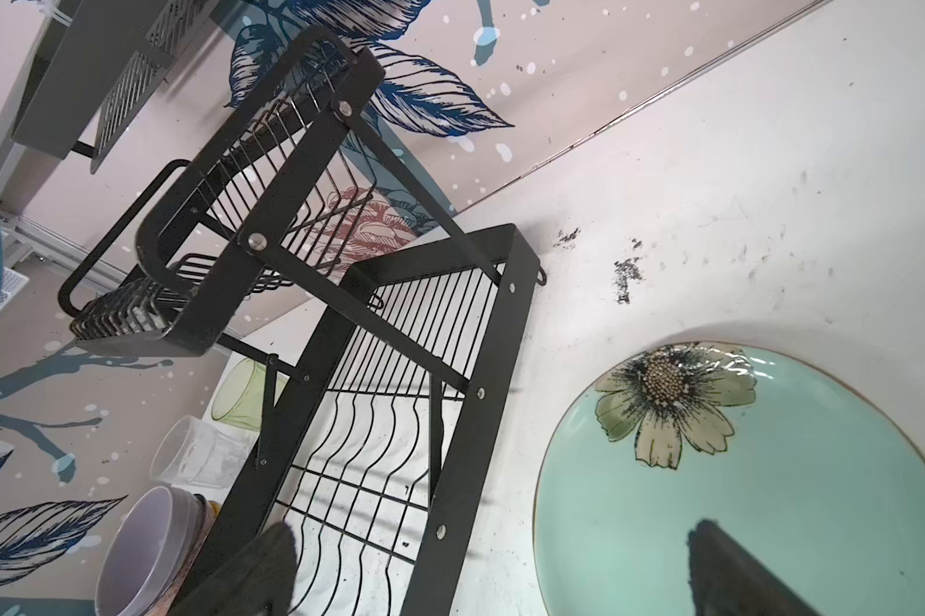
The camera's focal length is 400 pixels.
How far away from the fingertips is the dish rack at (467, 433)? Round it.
about 21 centimeters
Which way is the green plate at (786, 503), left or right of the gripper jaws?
right
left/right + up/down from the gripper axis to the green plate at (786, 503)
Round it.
16 centimeters right, 9 centimeters down
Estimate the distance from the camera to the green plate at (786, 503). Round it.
about 21 centimeters
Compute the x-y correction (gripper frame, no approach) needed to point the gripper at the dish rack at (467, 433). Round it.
2 centimeters left, 12 centimeters down
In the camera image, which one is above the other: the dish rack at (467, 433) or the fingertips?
the dish rack at (467, 433)
